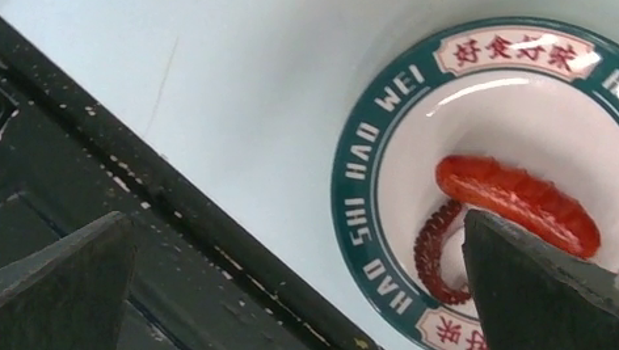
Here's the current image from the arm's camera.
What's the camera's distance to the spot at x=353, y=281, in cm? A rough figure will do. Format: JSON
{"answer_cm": 36}

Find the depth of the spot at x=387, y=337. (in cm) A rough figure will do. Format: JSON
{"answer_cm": 36}

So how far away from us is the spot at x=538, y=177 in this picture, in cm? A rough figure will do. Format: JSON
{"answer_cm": 33}

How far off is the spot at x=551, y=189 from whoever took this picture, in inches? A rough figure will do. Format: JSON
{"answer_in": 12}

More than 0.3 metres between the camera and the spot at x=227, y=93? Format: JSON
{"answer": true}

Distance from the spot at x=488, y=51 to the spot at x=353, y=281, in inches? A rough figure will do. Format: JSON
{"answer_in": 6}

